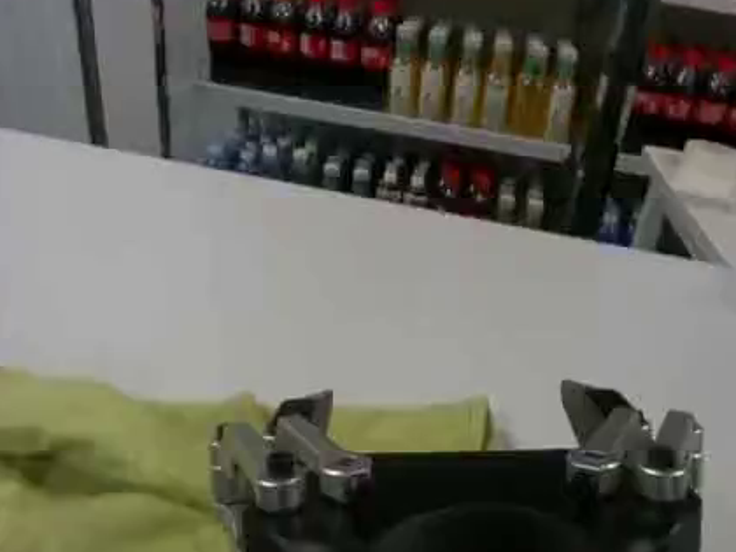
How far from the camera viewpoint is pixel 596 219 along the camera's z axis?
123.0 cm

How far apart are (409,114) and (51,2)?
139.2 centimetres

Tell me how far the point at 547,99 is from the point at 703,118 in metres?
0.34

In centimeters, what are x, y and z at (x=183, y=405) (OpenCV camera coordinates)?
(-10.4, 7.4, 34.4)

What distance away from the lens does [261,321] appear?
0.43 meters

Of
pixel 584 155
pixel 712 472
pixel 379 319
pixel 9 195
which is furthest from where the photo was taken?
pixel 584 155

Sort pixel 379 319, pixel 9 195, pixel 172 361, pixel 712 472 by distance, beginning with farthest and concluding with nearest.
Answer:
pixel 9 195
pixel 379 319
pixel 172 361
pixel 712 472

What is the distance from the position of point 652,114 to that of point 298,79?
0.81 metres

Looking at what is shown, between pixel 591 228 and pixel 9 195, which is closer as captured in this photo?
pixel 9 195

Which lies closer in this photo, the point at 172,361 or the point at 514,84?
the point at 172,361

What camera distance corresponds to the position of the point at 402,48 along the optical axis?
4.202 feet

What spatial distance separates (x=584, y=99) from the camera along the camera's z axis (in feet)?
3.88

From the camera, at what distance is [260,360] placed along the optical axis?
0.39m

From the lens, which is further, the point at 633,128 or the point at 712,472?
the point at 633,128

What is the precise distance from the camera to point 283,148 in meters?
1.46

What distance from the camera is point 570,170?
124.5 centimetres

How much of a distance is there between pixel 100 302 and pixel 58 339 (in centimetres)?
4.7

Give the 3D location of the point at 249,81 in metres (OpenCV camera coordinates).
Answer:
(-0.270, -0.451, 1.391)

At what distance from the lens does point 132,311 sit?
0.43 m

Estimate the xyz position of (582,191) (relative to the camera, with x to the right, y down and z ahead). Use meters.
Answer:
(0.460, -0.180, 1.197)

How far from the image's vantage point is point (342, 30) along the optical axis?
1.29m

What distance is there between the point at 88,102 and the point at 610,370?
2136mm

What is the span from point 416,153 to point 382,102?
0.23 metres
